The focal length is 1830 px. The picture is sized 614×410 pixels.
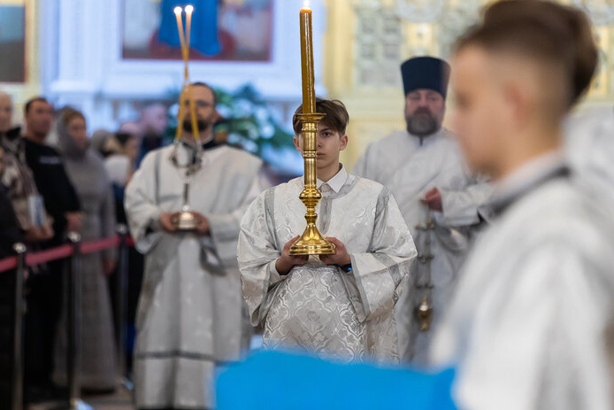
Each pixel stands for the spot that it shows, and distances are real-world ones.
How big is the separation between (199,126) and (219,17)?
11199mm

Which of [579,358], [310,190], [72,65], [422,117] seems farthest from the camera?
[72,65]

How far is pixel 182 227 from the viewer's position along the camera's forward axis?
975 centimetres

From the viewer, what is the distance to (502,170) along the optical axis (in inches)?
107

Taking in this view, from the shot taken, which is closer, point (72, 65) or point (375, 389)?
point (375, 389)

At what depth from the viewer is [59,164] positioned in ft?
40.4

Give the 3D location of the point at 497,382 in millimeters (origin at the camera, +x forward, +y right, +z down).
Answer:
(2471, 257, 240)

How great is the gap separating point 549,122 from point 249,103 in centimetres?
1586

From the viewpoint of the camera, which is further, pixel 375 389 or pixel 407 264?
pixel 407 264

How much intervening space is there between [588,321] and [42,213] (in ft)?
30.5

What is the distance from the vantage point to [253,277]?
6.25 meters

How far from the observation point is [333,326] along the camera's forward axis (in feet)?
20.4

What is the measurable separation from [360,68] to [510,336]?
18.5 m

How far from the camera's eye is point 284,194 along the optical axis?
6502 millimetres

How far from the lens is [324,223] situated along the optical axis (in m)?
6.47

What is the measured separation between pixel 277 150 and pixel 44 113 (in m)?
6.06

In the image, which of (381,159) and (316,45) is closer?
(381,159)

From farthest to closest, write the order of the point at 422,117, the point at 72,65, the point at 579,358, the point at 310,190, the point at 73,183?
the point at 72,65, the point at 73,183, the point at 422,117, the point at 310,190, the point at 579,358

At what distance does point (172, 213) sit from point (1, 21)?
11.5 meters

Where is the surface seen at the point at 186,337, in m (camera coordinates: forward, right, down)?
(10.12, -0.67, 0.73)

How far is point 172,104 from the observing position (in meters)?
20.0

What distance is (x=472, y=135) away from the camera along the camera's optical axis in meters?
2.73

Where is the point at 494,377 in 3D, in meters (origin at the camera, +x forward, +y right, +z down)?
(2.48, 0.25, 0.23)
